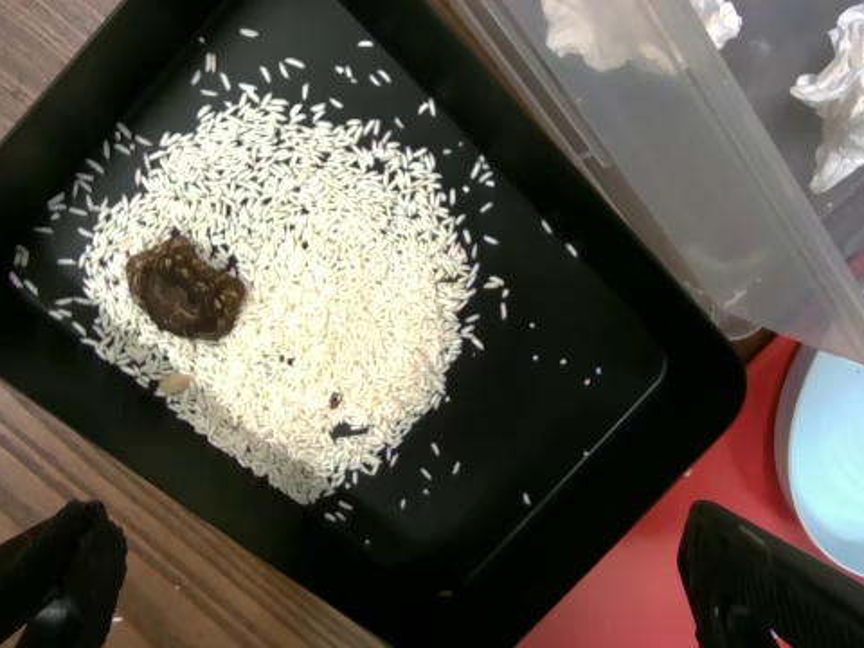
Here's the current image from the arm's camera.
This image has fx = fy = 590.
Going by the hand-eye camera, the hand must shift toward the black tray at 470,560 down.
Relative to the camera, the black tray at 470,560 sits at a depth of 28.5 cm.
